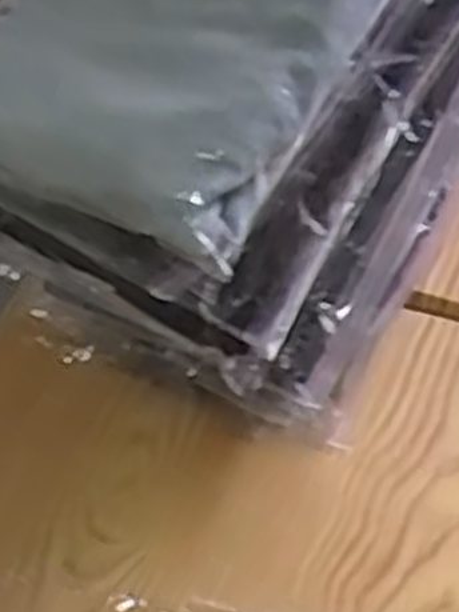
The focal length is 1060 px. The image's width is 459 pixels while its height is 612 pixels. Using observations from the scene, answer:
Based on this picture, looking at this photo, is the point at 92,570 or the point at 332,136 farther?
the point at 92,570

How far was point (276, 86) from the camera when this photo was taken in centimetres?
42.6

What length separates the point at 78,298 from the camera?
0.56 m

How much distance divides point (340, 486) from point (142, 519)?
4.31 inches

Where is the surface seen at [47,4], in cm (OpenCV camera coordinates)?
(-8.5, -14.1, 49.4)

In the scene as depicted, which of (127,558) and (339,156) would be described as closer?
(339,156)

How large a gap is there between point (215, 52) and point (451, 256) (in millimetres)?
255

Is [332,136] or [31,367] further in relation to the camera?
[31,367]

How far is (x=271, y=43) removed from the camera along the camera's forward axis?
0.43m

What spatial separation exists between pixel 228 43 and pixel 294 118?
0.157ft

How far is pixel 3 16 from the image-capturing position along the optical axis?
51.0 centimetres

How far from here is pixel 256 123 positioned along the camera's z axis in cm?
42.3

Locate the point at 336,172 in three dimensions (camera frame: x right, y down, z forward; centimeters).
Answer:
(5.0, -6.3, 49.2)

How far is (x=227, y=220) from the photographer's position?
0.43 metres

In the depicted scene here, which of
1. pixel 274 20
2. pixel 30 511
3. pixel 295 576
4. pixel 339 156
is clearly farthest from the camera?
pixel 30 511

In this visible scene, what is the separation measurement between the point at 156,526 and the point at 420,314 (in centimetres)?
20.1

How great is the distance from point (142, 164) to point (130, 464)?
0.758 feet

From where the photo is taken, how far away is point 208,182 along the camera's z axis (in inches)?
16.65

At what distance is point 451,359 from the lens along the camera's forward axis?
0.61 meters

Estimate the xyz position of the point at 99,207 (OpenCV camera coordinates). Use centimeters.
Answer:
(-5.4, -4.2, 44.7)

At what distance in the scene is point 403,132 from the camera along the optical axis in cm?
55.6

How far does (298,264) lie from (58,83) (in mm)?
137

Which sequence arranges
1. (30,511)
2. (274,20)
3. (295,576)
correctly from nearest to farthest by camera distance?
(274,20) → (295,576) → (30,511)
